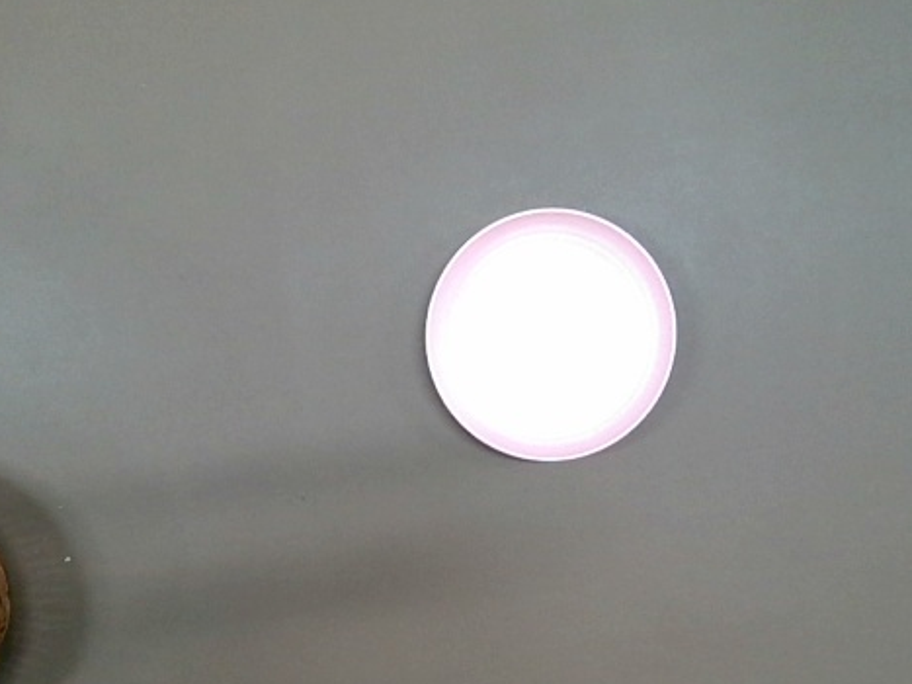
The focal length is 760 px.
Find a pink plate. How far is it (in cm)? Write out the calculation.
Location: (551, 315)
Endpoints: (550, 210), (550, 460)
Size in pixels = 460 - 210 = 250 px
Real size ≈ 19.7 cm
Distance = focal length * real size / size in pixels = 760 * 19.7 / 250 = 59.9 cm
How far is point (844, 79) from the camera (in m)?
0.588
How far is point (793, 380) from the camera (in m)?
0.620
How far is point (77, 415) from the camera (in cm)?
63.7
